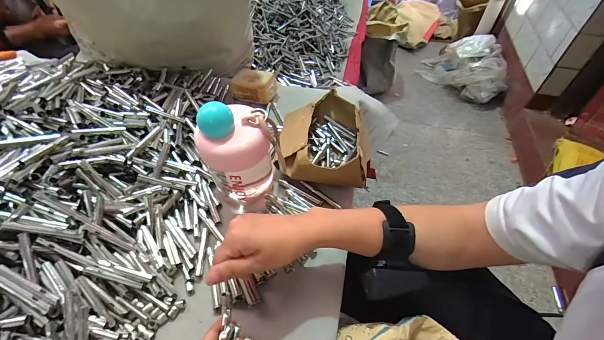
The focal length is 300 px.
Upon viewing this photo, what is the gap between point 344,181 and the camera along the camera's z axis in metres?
0.437

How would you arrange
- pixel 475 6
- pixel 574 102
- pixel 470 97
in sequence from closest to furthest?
pixel 574 102 → pixel 470 97 → pixel 475 6

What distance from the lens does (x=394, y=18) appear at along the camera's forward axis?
177.2 cm

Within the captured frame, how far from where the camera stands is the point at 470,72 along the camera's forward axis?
1664 mm

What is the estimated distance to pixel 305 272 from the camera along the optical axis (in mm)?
382

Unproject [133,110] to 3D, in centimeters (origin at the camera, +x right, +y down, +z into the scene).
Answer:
(-28.0, -9.8, 49.4)

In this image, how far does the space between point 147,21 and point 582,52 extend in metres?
1.574

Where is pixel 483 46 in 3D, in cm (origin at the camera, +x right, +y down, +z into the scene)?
(105.6, -72.0, 173.4)

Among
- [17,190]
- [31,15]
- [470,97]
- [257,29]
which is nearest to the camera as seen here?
[17,190]

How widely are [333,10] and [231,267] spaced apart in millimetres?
1311

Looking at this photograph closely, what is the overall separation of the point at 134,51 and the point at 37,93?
173 millimetres

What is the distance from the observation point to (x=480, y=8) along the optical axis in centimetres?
204.1

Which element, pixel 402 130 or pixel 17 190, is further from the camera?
pixel 402 130

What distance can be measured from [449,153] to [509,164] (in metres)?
0.270

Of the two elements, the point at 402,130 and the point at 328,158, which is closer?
the point at 328,158

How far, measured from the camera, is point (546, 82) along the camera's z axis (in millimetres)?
1320

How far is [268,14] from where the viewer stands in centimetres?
98.9

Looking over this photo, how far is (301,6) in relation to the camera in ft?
3.567

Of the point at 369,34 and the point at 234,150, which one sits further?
the point at 369,34

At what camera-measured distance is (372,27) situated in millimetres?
1528

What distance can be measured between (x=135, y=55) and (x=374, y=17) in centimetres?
152.1

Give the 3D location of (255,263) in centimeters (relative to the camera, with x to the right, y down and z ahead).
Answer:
(-4.6, 9.3, 29.6)

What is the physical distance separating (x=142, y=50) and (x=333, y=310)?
1.828 ft
